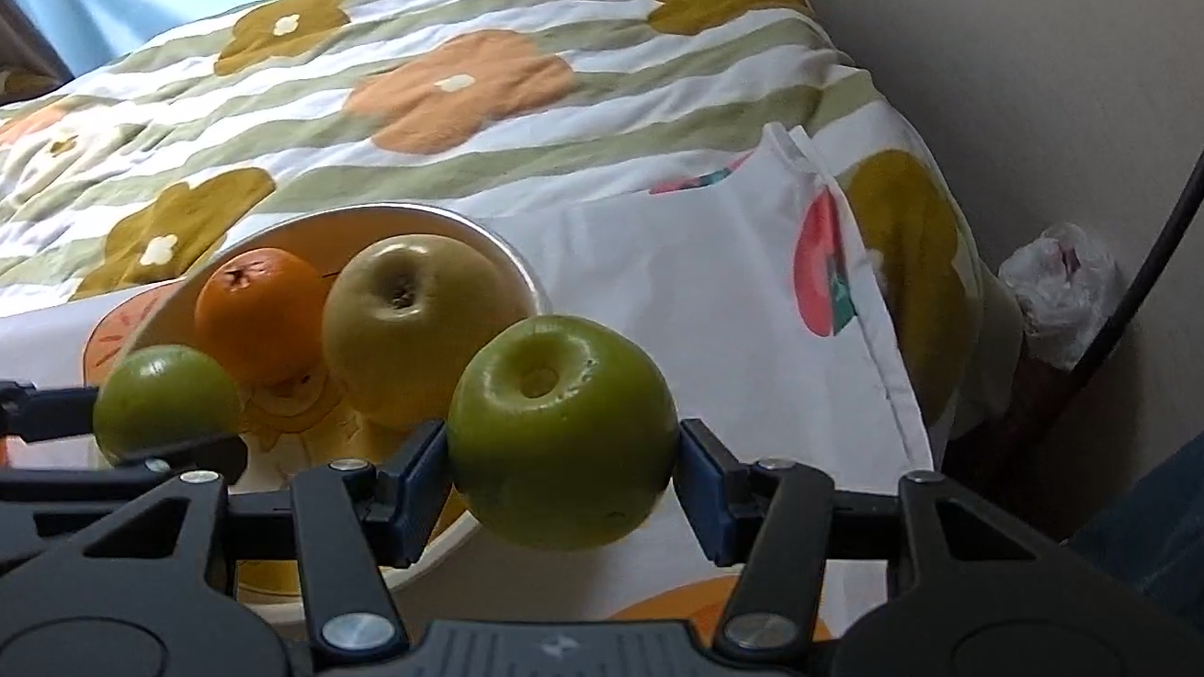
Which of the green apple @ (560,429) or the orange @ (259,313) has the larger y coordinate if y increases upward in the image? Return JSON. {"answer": "the orange"}
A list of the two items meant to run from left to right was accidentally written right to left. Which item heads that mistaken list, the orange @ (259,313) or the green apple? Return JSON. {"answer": "the green apple"}
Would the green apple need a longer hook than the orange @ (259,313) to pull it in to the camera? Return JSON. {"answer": "no"}
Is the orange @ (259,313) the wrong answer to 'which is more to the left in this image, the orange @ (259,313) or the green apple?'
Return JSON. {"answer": "no"}
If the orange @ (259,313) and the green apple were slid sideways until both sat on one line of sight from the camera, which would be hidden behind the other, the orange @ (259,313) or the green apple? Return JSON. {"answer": "the orange"}
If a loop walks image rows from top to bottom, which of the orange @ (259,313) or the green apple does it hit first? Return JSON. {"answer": "the orange"}
